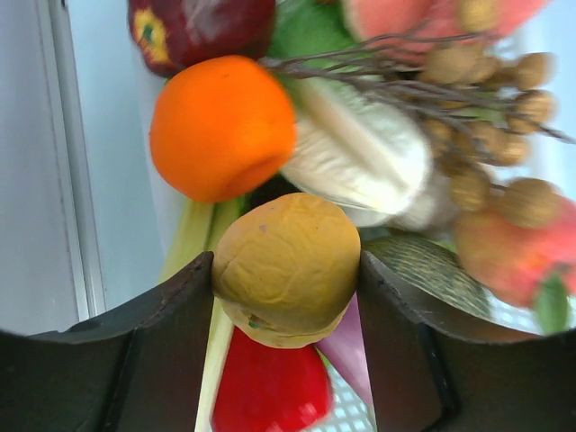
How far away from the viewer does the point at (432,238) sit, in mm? approximately 254 millimetres
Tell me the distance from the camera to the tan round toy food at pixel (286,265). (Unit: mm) approximately 123 millimetres
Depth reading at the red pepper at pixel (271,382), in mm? approximately 188 millimetres
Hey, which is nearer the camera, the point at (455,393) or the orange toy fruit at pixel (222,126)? the point at (455,393)
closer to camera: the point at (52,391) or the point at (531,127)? the point at (52,391)
